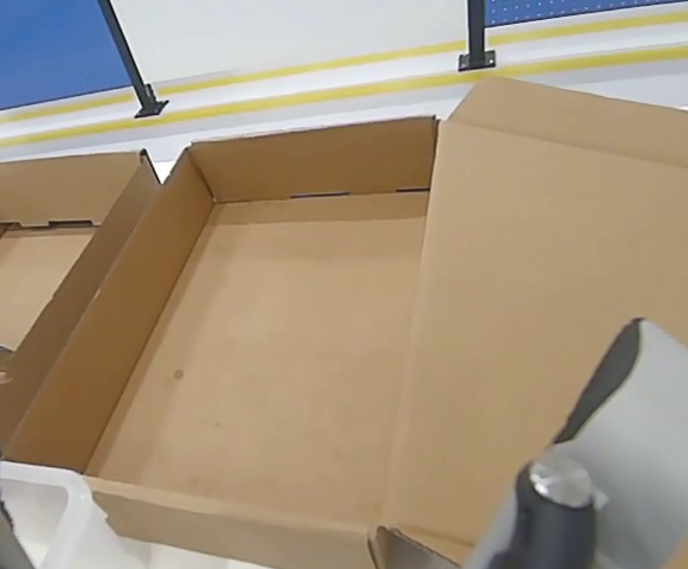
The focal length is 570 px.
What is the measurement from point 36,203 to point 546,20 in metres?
2.211

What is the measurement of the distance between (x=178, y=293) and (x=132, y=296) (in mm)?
51

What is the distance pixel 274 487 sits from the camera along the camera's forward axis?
0.320 metres

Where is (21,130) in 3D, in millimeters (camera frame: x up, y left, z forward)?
(826, 1694, 2848)

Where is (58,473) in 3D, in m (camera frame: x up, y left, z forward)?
(-0.086, 0.128, 0.236)

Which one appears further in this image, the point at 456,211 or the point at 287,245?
the point at 287,245

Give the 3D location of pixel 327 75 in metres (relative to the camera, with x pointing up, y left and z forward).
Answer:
(0.890, 0.069, 2.511)

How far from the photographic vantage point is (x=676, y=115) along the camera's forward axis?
0.451 m

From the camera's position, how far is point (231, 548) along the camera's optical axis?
0.275 meters

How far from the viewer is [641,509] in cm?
8.5

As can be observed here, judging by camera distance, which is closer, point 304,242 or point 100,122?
point 304,242

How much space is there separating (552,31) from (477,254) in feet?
7.428

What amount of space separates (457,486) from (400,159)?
0.290 meters

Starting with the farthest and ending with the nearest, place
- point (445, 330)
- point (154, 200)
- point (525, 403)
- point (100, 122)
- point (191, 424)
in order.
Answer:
point (100, 122) > point (154, 200) > point (191, 424) > point (445, 330) > point (525, 403)

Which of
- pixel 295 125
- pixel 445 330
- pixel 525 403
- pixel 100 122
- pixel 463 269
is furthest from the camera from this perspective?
pixel 100 122

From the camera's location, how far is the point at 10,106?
9.351 ft

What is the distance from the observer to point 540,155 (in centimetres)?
41.6

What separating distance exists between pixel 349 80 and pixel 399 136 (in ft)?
6.941

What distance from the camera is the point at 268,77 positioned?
257.9 cm

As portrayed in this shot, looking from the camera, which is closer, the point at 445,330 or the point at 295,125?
the point at 445,330

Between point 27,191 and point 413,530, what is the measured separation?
19.79 inches

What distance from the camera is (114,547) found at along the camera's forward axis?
0.812 ft

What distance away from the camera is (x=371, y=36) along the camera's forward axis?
2.392m
